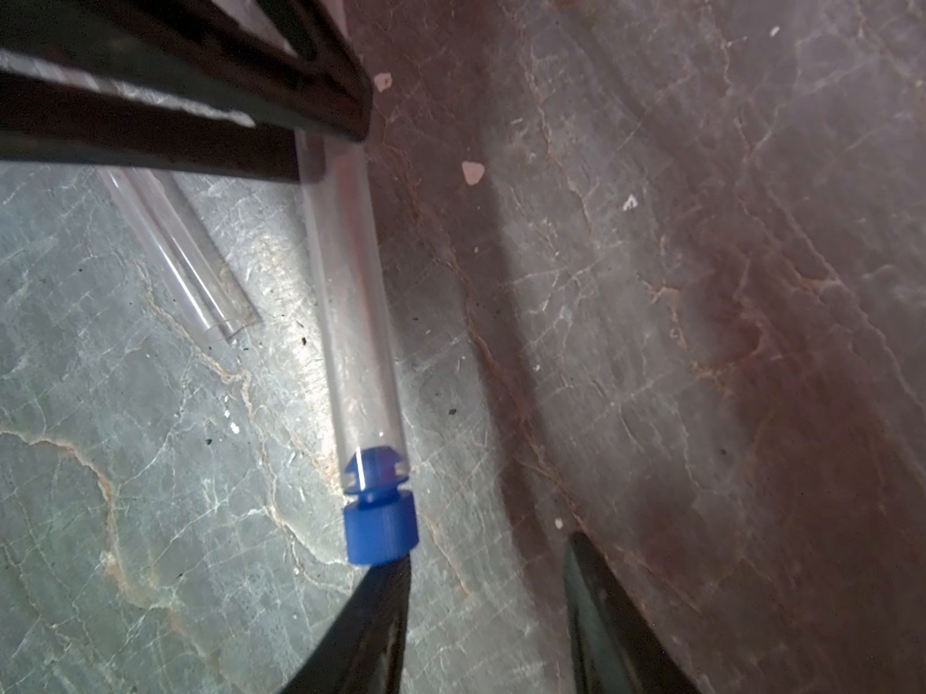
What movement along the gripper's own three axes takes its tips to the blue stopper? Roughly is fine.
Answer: Should be 2 centimetres left, 2 centimetres up and 1 centimetre back.
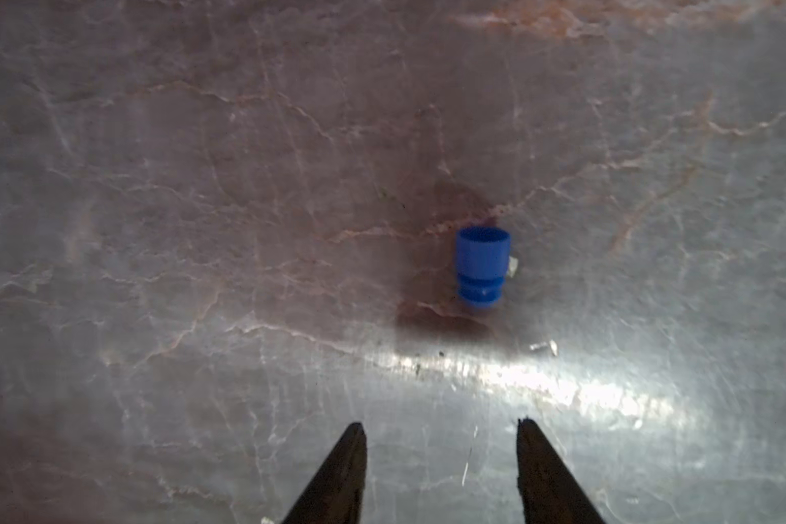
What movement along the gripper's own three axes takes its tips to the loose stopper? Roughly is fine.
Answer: Should be 1 centimetre right, 4 centimetres up and 2 centimetres forward.
